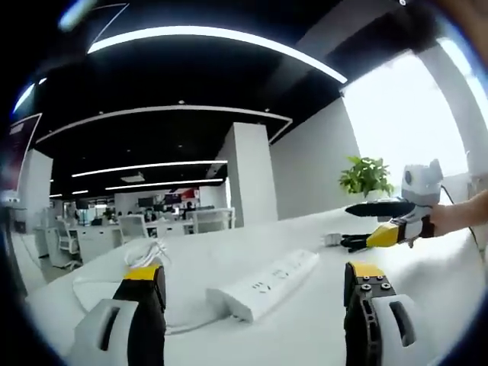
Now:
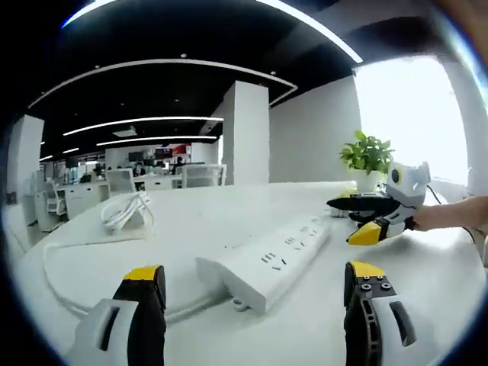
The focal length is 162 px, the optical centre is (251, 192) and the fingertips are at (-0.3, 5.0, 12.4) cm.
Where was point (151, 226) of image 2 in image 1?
[169, 267]
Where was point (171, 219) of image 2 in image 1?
[186, 261]
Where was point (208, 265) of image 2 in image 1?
[214, 292]
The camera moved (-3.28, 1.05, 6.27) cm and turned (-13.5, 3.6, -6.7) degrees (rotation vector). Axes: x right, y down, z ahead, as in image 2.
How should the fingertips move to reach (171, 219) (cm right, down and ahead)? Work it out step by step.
Same point in image 1: (186, 261)
Lens distortion: too large to triangulate
Estimated depth ≈ 32.0 cm
Right of the camera ≈ -17.6 cm
Down from the camera ≈ 5.9 cm
From the fingertips = (right, down, depth) - fingertips = (-17.6, 5.9, 32.0) - (-0.3, 5.0, 12.4) = (-17.3, 0.9, 19.6) cm
Is that point where the fingertips would close? no
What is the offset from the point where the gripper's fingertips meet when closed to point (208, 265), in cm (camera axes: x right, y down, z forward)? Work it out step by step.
Same point in image 1: (214, 292)
Lens distortion: too large to triangulate
Estimated depth ≈ 14.1 cm
Right of the camera ≈ -4.2 cm
Down from the camera ≈ 7.1 cm
From the fingertips = (right, down, depth) - fingertips = (-4.2, 7.1, 14.1) - (-0.3, 5.0, 12.4) = (-3.9, 2.1, 1.7) cm
Is that point where the fingertips would close? no
